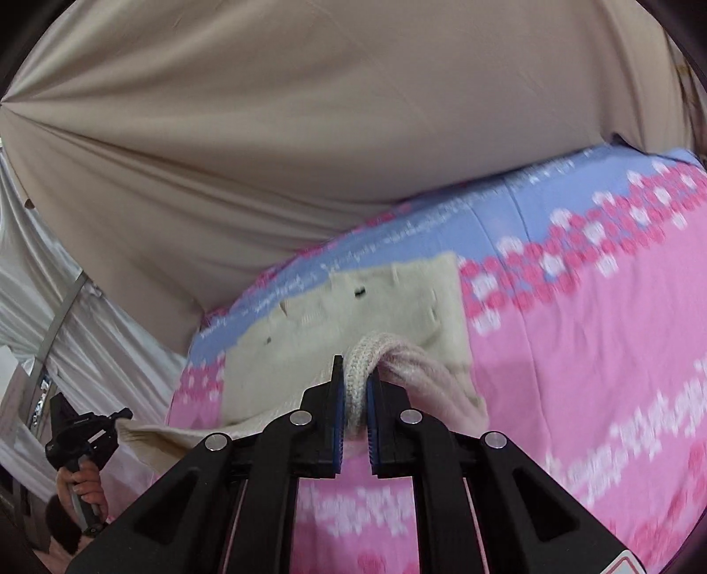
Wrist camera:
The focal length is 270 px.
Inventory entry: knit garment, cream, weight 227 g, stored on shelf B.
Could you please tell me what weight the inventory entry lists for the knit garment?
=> 227 g
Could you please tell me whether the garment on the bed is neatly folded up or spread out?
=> It is spread out, with part of it lifted up by the gripper.
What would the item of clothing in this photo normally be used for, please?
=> Wearing to keep warm
Judging by depth only, is the cream sweater at (389, 305) nearer to the viewer than the spot at (371, 346)? (yes/no)
=> no
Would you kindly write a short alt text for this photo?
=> A black gripper pinches a cream knit garment lying on a pink and blue floral cloth, while a hand holds another device at the left.
